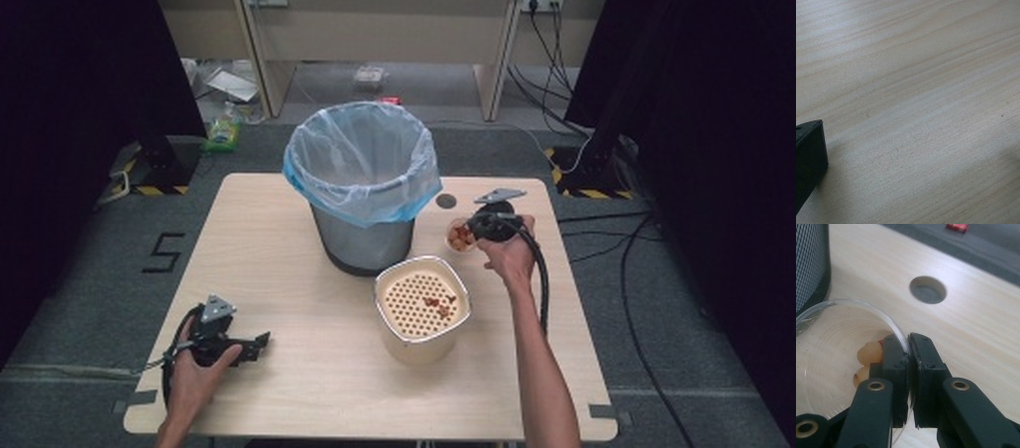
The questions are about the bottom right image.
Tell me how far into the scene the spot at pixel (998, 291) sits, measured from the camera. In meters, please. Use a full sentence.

In camera coordinates, the spot at pixel (998, 291) has a depth of 0.316 m.

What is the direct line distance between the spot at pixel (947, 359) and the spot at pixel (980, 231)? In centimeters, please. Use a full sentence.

The distance of the spot at pixel (947, 359) from the spot at pixel (980, 231) is about 162.4 cm.

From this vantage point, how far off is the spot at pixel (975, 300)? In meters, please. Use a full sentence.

Seen from the camera, the spot at pixel (975, 300) lies at a depth of 0.298 m.

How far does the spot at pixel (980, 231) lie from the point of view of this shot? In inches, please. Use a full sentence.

From where the picture was taken, the spot at pixel (980, 231) is about 62.7 in away.

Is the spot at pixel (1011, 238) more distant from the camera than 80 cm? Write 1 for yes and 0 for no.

1

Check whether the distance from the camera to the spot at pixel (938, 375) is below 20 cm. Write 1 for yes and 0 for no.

1

